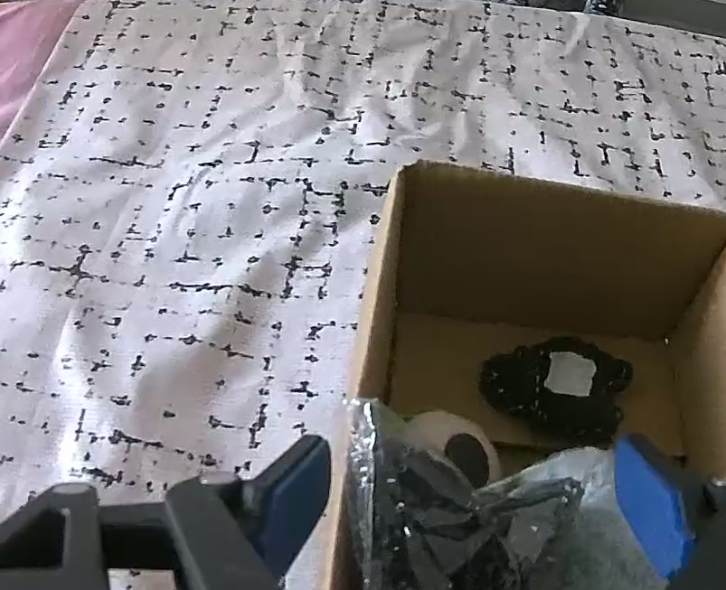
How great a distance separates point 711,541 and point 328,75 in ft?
1.49

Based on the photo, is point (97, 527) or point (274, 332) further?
point (274, 332)

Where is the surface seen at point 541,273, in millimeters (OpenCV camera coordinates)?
(81, -10, 300)

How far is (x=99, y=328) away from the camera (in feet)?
1.11

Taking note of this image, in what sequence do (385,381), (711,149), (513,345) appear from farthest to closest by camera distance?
(711,149), (513,345), (385,381)

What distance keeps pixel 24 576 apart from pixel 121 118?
43.8 cm

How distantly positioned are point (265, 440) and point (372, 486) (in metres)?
0.14

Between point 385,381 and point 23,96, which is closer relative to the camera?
point 385,381

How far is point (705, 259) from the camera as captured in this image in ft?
0.90

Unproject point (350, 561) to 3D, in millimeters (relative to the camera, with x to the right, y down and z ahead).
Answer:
(-6, 77, 184)

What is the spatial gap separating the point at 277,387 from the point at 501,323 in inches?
4.53

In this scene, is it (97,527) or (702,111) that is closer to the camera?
(97,527)

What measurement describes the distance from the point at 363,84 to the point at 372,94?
0.01 metres

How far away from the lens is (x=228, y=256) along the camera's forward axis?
0.38 m

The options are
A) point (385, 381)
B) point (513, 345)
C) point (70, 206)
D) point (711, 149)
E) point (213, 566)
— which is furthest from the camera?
point (711, 149)

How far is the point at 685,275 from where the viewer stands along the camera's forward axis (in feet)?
0.93

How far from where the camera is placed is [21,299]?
0.35 metres

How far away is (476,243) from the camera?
29.4 cm

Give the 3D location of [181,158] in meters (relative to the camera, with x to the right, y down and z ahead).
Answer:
(-0.123, -0.089, 0.432)

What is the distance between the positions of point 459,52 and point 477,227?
0.880 ft

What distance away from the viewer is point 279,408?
0.32 metres

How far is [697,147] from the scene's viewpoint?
17.34 inches

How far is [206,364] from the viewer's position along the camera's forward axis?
0.33 metres
